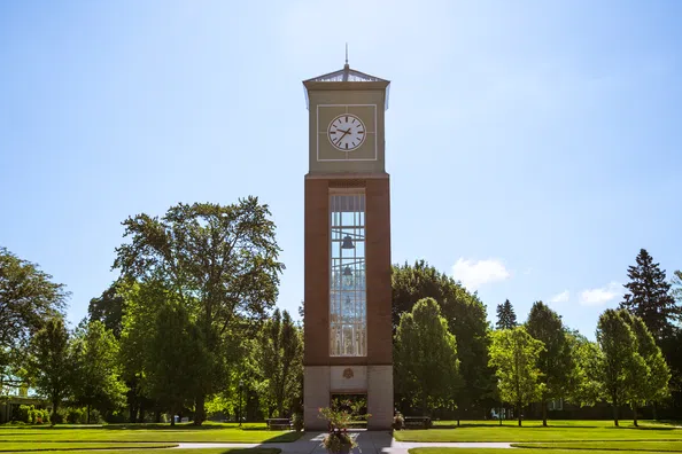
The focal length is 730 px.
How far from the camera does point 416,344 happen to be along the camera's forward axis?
2064 inches

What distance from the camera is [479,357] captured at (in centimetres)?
6363

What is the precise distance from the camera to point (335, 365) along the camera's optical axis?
128 feet

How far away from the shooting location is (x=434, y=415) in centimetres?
6282

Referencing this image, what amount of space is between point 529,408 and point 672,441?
4012cm

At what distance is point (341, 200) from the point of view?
41349 mm

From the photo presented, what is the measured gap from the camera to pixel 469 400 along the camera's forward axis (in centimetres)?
6484

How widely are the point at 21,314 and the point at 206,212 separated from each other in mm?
19027

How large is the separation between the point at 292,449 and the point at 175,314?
25.6 m

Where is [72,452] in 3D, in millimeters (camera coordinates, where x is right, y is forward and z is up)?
(-9007, 24568, -7586)

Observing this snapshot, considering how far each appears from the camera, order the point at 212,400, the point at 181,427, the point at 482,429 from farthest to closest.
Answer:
the point at 212,400 → the point at 181,427 → the point at 482,429

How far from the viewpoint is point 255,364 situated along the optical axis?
56.2 m

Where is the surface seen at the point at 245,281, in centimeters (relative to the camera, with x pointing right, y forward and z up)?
(-695, 5291, -396)

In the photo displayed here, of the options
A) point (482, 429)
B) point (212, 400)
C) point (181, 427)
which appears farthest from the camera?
point (212, 400)

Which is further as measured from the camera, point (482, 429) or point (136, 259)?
point (136, 259)

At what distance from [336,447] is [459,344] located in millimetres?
44996

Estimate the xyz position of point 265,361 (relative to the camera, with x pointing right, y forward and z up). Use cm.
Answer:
(-528, 5113, -948)

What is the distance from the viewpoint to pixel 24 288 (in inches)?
2325

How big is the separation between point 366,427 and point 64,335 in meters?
27.4

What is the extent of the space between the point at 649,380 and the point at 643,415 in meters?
17.4

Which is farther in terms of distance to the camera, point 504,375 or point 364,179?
point 504,375

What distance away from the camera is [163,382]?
4806cm

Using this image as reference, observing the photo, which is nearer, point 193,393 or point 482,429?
point 482,429
